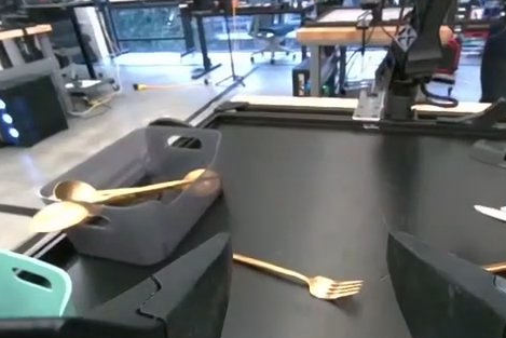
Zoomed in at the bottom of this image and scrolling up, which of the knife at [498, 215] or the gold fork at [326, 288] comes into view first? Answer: the gold fork
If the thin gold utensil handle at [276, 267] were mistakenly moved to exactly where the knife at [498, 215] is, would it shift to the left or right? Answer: right
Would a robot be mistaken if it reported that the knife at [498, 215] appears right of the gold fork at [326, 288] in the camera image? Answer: no
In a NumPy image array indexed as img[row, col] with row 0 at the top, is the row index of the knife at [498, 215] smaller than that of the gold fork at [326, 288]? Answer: yes
